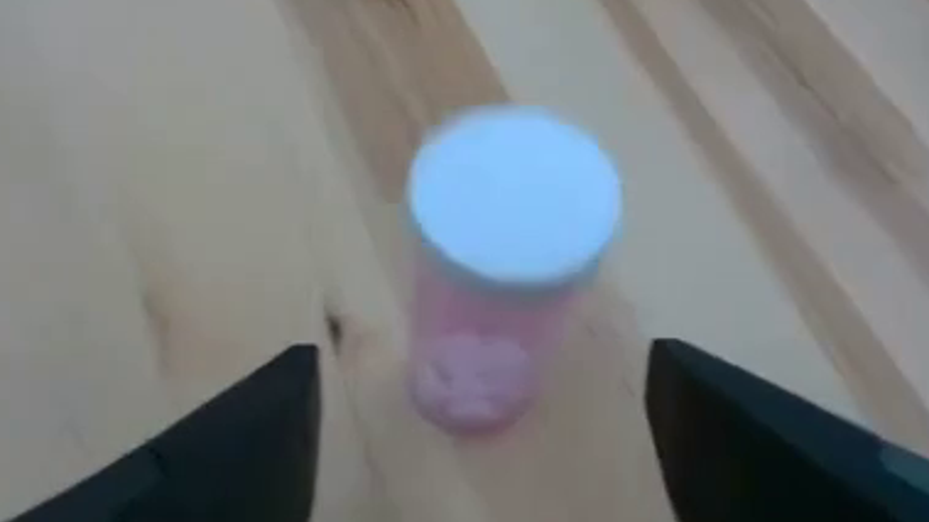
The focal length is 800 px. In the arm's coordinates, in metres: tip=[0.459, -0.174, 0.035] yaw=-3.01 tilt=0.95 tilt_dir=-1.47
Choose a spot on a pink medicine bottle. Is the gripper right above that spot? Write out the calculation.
Pink medicine bottle: at (513, 182)
Spot straight below the gripper: (483, 378)
Error right in the picture: about 0.003 m
Error up in the picture: about 0.016 m
Picture right, in the arm's axes = (cos(yaw), sin(yaw)) = (cos(-3.01), sin(-3.01)) = (-0.991, -0.131)
Picture up, in the arm's axes = (-sin(yaw), cos(yaw)) = (0.131, -0.991)
Move = error right * picture right + error up * picture up = 0.003 * (-0.991, -0.131) + 0.016 * (0.131, -0.991) = (-0.001, -0.016) m
Goal = tip + move = (0.459, -0.174) + (-0.001, -0.016) = (0.458, -0.190) m
Length of the move = sqrt((-0.001)^2 + (-0.016)^2) = 0.016 m
Lined up (within 0.02 m)? 0.016 < 0.02, so yes
